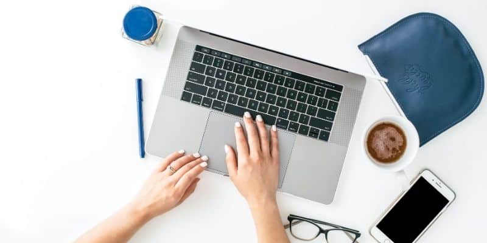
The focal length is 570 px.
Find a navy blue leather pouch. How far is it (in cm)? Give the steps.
Pixel: (428, 71)
Edge pixels: (396, 22), (461, 119)
Apparent span = sqrt((461 - 396)^2 + (119 - 22)^2) = 117 px
Physical span ≈ 21.2 cm
Depth = focal length * physical span / apparent span = 570 * 21.2 / 117 = 103.3 cm
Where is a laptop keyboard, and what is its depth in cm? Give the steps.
Pixel: (262, 93)
Edge pixels: (188, 72), (335, 113)
Apparent span = sqrt((335 - 188)^2 + (113 - 72)^2) = 153 px
Physical span ≈ 27.3 cm
Depth = focal length * physical span / apparent span = 570 * 27.3 / 153 = 101.7 cm
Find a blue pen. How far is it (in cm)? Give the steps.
Pixel: (140, 117)
Edge pixels: (138, 78), (142, 157)
Apparent span = sqrt((142 - 138)^2 + (157 - 78)^2) = 79 px
Physical span ≈ 14.4 cm
Depth = focal length * physical span / apparent span = 570 * 14.4 / 79 = 103.9 cm
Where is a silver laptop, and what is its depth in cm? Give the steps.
Pixel: (264, 92)
Edge pixels: (165, 81), (350, 136)
Apparent span = sqrt((350 - 165)^2 + (136 - 81)^2) = 193 px
Physical span ≈ 34.4 cm
Depth = focal length * physical span / apparent span = 570 * 34.4 / 193 = 101.6 cm
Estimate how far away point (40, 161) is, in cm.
103.9
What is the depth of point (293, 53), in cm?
99.3
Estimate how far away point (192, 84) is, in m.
1.011
